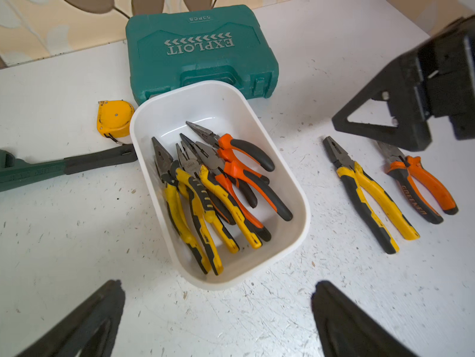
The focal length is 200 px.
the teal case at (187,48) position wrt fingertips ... 0.054 m left; 0.117 m up; 0.331 m forward.
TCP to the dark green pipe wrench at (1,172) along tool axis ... 0.183 m.
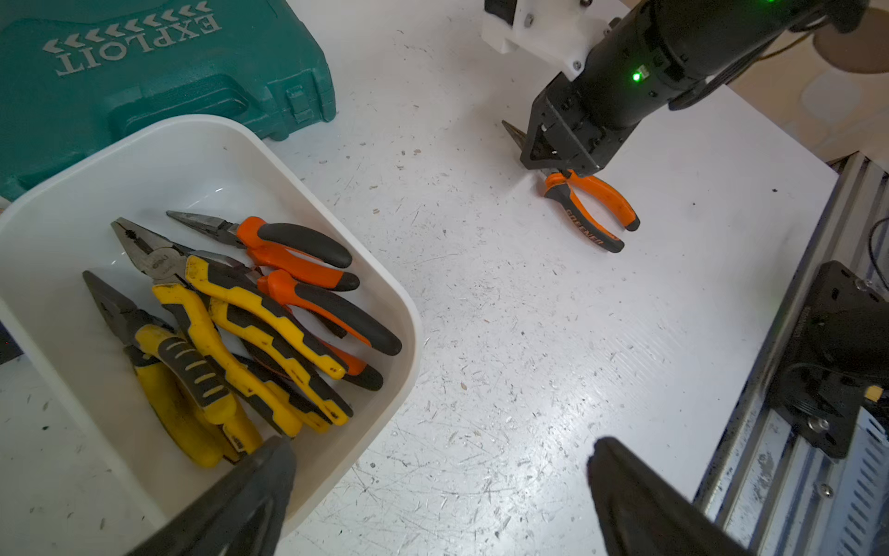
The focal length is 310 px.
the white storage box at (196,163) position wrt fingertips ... 0.190 m left; 0.053 m up; 0.186 m forward.
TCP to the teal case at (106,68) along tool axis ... 0.211 m.
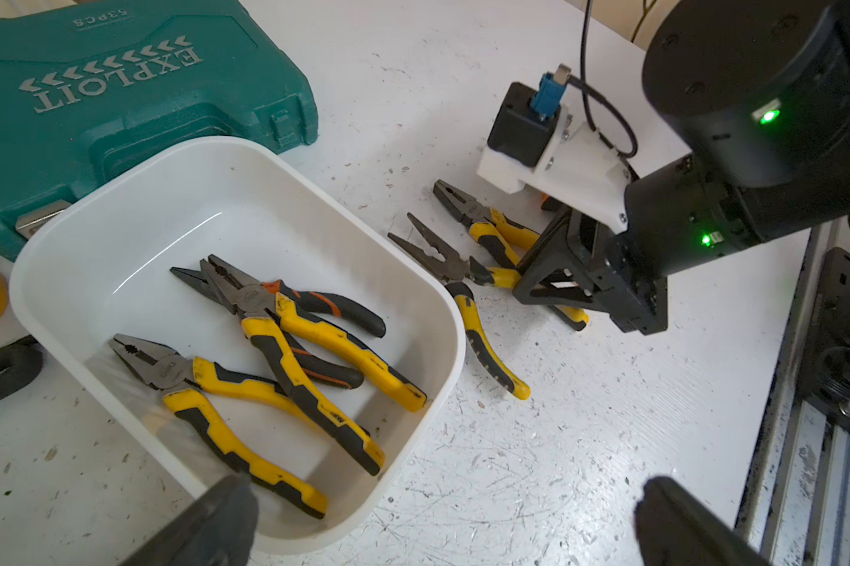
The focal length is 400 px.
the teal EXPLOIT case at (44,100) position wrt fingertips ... 0.290 m left; 0.059 m up; 0.245 m forward.
